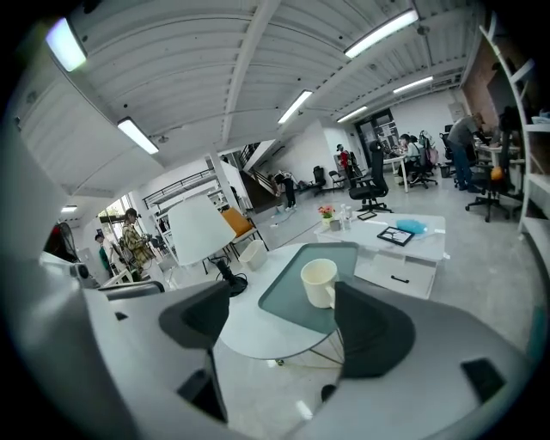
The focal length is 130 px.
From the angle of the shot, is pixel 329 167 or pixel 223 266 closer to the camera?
pixel 223 266

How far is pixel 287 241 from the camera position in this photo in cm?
230.7

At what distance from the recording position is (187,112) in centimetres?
169.4

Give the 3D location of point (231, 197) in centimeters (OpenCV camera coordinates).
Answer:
(-132.7, -62.4, 355.4)

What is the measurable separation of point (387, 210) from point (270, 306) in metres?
2.283

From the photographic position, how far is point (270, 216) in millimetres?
4489

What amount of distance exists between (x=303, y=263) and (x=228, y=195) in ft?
11.473

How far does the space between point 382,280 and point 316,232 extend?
678mm

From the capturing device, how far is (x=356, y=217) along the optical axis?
1.128 m

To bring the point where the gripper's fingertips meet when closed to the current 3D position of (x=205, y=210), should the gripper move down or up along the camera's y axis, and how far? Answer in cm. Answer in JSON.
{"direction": "up", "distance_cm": 8.0}

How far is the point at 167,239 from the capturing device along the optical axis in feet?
8.673

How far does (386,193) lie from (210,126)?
12.490 ft

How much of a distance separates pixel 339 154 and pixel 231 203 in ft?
13.655

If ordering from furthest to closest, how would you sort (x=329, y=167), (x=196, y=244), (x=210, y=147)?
(x=329, y=167) > (x=210, y=147) > (x=196, y=244)

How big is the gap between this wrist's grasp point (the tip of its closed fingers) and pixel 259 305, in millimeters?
301

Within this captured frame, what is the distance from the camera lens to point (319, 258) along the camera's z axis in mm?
463

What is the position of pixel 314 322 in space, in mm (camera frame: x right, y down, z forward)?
(79, 228, 237)

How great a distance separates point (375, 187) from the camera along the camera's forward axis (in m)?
1.654

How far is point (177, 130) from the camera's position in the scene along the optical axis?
6.319 ft

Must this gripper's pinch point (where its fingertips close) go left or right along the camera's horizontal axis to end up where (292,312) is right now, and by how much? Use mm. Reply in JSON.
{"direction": "right", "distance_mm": 43}

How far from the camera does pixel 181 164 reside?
3129 millimetres

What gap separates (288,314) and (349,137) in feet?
20.608

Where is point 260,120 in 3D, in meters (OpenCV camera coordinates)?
(-0.497, -2.804, 3.172)

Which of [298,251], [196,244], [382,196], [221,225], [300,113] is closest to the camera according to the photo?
[196,244]

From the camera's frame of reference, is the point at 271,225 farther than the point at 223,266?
Yes

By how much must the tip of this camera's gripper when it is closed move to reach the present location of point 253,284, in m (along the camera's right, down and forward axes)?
(-0.084, 0.191, 0.348)

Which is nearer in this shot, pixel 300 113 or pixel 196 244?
pixel 196 244
